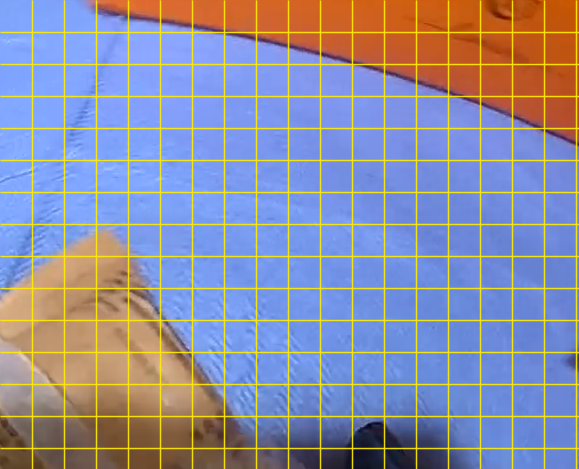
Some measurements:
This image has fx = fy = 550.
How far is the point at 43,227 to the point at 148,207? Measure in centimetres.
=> 2.9 cm
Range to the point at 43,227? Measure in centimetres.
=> 13.3 cm
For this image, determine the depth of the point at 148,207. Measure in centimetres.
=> 14.6 cm
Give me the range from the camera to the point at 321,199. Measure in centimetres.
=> 16.4 cm
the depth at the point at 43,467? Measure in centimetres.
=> 7.9 cm
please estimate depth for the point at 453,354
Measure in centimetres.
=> 14.3 cm
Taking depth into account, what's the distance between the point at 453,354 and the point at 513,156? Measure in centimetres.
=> 10.2 cm
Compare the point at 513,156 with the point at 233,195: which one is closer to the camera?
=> the point at 233,195
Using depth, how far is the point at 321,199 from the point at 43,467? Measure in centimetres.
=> 11.0 cm
